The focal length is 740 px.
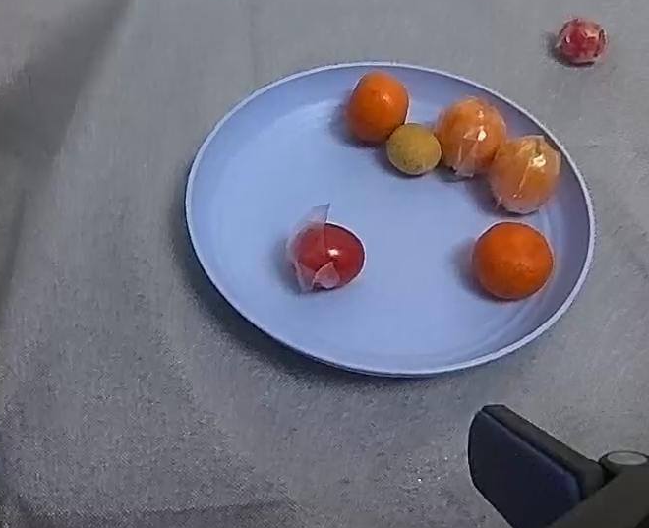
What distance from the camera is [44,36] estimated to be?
328 mm

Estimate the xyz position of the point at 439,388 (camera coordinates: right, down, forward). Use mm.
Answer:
(50, 54, 310)

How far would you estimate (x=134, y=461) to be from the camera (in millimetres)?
276

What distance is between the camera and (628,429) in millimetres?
298

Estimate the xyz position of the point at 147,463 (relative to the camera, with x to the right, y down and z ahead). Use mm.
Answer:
(-69, 79, 276)

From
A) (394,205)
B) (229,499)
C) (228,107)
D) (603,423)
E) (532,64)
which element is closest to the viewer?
(229,499)

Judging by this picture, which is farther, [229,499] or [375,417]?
[375,417]

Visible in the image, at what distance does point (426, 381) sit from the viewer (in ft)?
1.021

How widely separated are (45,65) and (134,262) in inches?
4.24

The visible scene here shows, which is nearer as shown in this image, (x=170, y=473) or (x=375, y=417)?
(x=170, y=473)

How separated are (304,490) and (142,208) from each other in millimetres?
167

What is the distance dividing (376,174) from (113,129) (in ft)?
0.492

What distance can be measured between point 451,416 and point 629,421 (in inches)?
3.23

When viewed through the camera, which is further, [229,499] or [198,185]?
[198,185]

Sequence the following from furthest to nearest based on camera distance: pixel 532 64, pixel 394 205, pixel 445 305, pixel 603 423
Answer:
pixel 532 64, pixel 394 205, pixel 445 305, pixel 603 423

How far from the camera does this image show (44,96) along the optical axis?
33.9cm

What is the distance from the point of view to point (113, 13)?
442 millimetres

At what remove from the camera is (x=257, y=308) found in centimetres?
32.6

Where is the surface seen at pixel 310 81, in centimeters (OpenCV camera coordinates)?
(-0.7, -10.1, 39.9)

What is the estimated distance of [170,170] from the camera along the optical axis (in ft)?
1.245

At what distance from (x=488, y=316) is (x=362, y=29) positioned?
232 mm

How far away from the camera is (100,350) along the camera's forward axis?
1.009 ft

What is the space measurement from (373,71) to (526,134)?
0.307 ft
